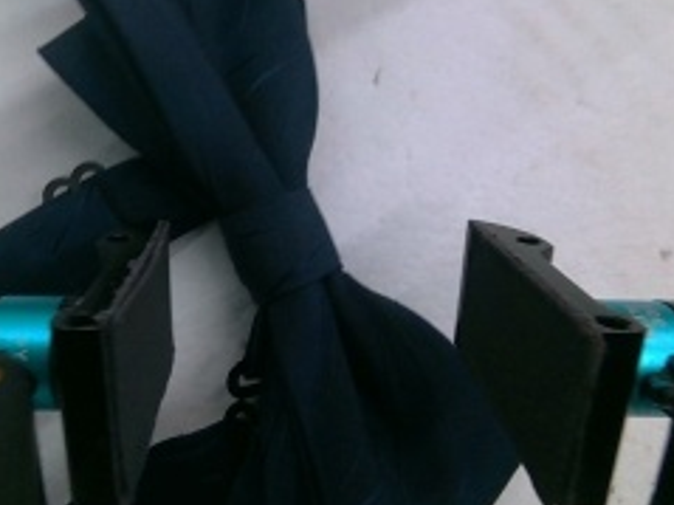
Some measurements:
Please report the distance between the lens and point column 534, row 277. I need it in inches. About 3.2 inches.
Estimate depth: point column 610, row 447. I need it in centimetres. That's 7.2 centimetres.
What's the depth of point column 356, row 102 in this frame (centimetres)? It's about 13.3 centimetres away.
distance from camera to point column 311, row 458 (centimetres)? Estimated at 9.7 centimetres.
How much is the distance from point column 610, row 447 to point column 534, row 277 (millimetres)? Just about 21 millimetres.
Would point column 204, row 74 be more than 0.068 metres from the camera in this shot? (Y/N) Y.
